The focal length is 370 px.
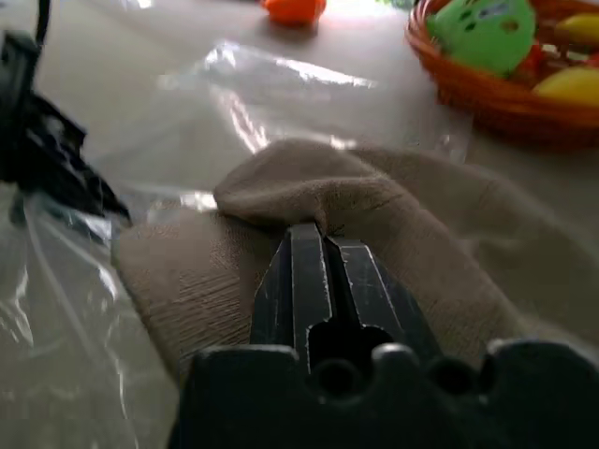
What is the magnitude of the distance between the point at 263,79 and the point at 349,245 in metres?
0.287

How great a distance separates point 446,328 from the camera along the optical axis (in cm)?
9.7

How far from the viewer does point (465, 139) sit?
0.939ft

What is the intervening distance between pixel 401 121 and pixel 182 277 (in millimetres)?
248

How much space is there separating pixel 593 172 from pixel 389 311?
28.1 centimetres

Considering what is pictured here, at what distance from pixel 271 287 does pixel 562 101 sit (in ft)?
0.902

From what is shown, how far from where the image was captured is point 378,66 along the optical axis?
1.212 ft

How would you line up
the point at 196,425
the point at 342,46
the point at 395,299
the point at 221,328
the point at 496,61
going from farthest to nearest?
1. the point at 342,46
2. the point at 496,61
3. the point at 221,328
4. the point at 395,299
5. the point at 196,425

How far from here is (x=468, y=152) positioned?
27.4cm

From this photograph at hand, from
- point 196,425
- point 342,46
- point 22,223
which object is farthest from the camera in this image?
point 342,46

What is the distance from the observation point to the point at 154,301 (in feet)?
0.339

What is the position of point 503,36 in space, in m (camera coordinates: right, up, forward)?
(0.167, 0.151, 0.292)

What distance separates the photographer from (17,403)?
0.143m

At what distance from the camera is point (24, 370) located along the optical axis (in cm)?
15.1

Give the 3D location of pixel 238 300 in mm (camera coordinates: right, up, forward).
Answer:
(-16, -22, 104)

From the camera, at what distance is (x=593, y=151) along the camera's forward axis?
28.2cm

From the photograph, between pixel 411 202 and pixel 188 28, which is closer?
pixel 411 202

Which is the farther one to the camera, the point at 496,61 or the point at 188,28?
the point at 188,28

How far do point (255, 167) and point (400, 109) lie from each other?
212 mm

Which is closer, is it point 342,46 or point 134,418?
point 134,418

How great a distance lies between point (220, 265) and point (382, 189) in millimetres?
59

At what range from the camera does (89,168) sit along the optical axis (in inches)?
7.07

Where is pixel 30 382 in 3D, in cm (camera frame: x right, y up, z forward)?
(-10.7, -6.4, 14.8)
